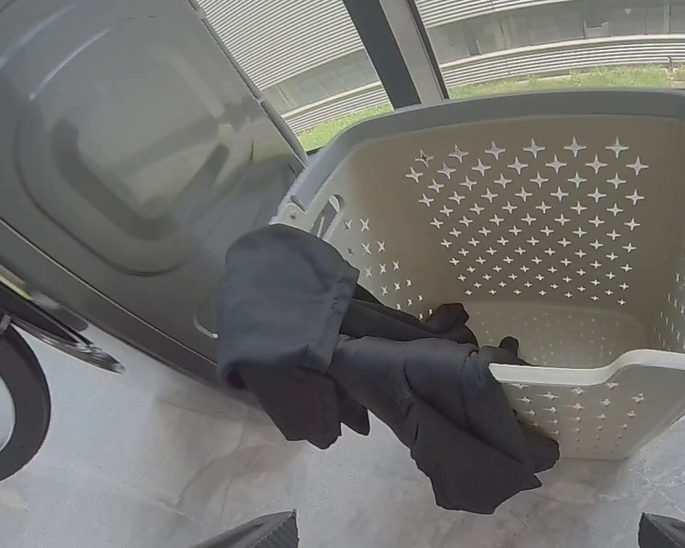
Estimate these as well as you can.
From the surface at (553, 406), how far is the surface at (165, 354)? Report lengths in centimetres. Return JSON.
Answer:
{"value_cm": 40.5}
Depth ordering question: the surface at (364, 260) in front of the surface at (553, 406) relative to the camera? Return JSON.
Answer:
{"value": false}
How much distance lies between the surface at (359, 133) and the surface at (645, 188), point to point? Report lengths in centimetres. Return JSON.
Answer:
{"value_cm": 29.4}
Roughly how much farther back than the surface at (359, 133) is the surface at (405, 228)? Report lengths in centimetres. Return JSON.
Answer:
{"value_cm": 7.9}
Where along the depth axis is the surface at (165, 354), counting from the camera? Report lengths in centimetres. Return JSON.
Answer:
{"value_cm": 42.2}
The surface at (645, 188) is it farther from camera than the surface at (414, 544)? Return JSON.
Answer:
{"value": false}
Determine the distance from the surface at (405, 228) to the surface at (414, 544). Report lengths in centimetres. Return JSON.
Answer:
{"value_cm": 42.5}
